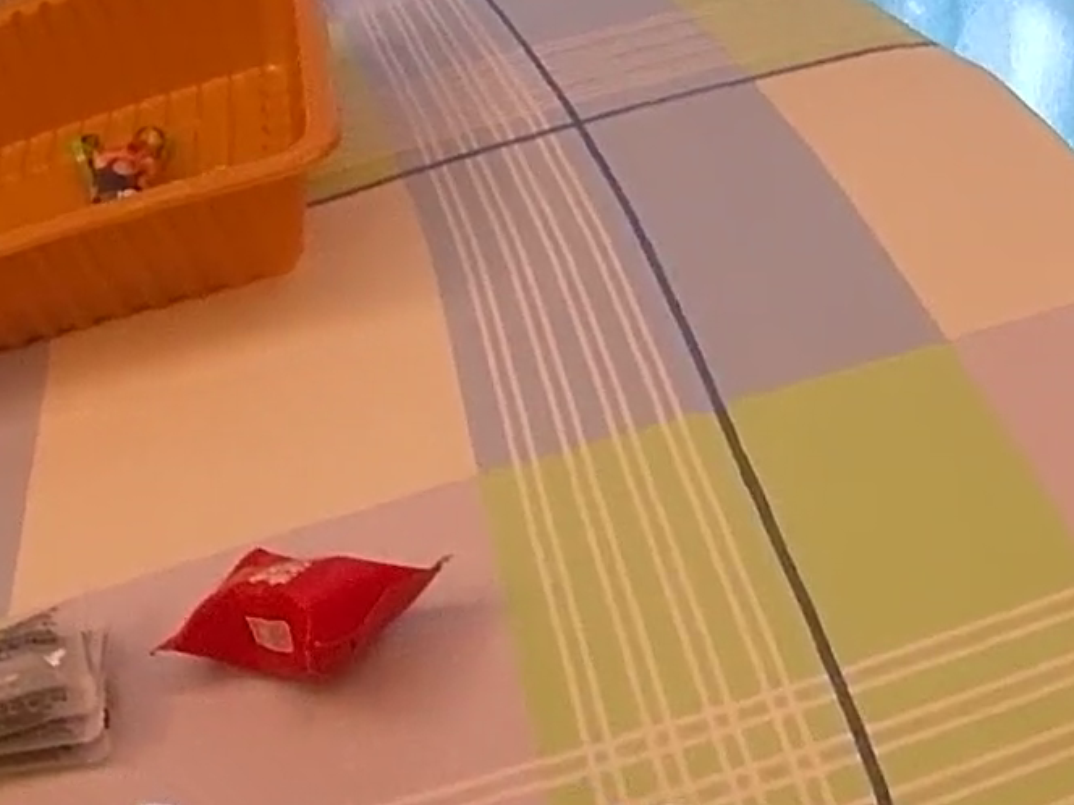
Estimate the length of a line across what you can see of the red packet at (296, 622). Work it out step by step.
Real size: about 3.0 cm
Edges: (291, 681), (302, 559)
Size in the image = sqrt((302 - 291)^2 + (681 - 559)^2) = 122 px
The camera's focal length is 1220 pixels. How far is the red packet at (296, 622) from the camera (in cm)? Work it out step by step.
Distance = focal length * real size / size in the image = 1220 * 3.0 / 122 = 30.0 cm
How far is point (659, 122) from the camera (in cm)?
44.8
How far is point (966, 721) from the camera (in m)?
0.256
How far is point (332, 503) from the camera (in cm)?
35.1
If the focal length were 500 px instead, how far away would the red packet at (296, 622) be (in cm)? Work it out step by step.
Distance = focal length * real size / size in the image = 500 * 3.0 / 122 = 12.3 cm
